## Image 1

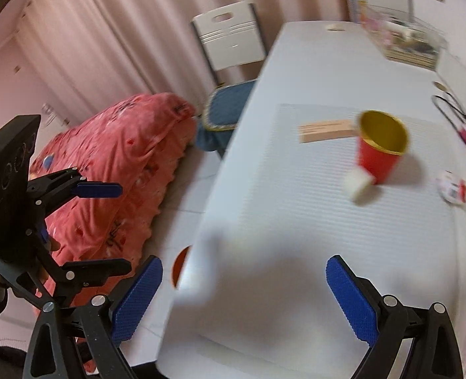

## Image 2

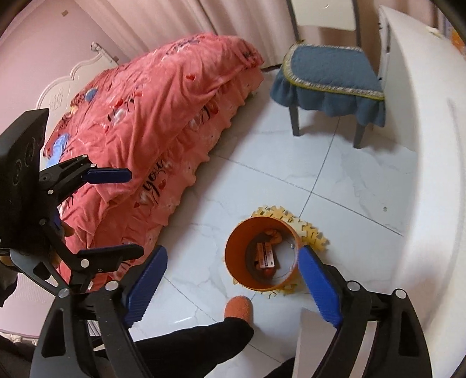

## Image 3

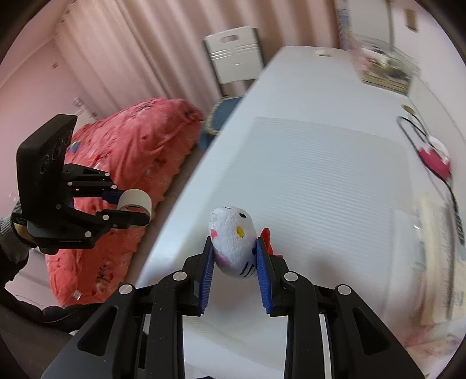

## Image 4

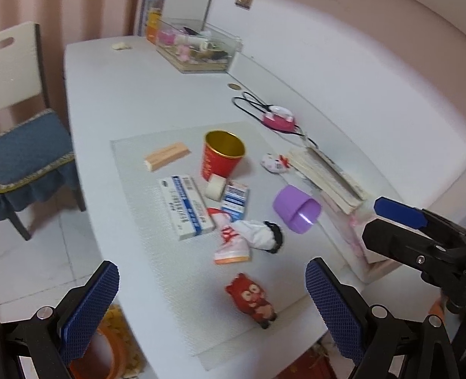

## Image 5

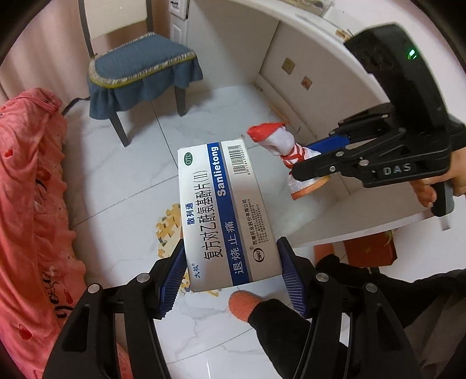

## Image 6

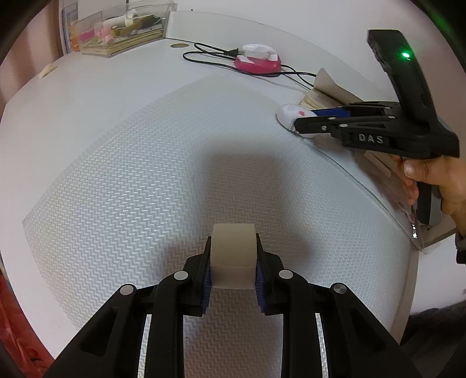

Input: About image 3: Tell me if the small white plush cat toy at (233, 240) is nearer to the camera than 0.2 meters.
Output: Yes.
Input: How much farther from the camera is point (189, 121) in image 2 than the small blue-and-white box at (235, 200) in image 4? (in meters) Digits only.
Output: 0.450
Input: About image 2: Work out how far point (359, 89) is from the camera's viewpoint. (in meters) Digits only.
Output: 0.514
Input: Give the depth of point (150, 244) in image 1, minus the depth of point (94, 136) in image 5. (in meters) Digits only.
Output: 0.418
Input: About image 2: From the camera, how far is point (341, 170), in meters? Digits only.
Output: 0.823
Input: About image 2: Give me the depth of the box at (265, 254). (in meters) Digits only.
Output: 0.681
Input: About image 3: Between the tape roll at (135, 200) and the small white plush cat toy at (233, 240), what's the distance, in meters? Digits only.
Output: 0.126
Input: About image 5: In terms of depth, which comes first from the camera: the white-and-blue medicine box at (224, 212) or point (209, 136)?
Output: white-and-blue medicine box at (224, 212)
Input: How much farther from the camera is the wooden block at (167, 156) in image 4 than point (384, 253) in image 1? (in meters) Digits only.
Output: 0.237
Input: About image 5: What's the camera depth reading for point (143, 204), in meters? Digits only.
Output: 0.720
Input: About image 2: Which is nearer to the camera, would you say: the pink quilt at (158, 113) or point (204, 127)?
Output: pink quilt at (158, 113)
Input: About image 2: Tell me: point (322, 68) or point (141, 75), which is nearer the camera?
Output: point (322, 68)
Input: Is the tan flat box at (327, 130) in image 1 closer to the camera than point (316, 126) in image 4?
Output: Yes.
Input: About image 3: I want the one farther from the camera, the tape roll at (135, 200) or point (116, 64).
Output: point (116, 64)
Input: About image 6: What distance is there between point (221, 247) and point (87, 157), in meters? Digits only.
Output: 0.168
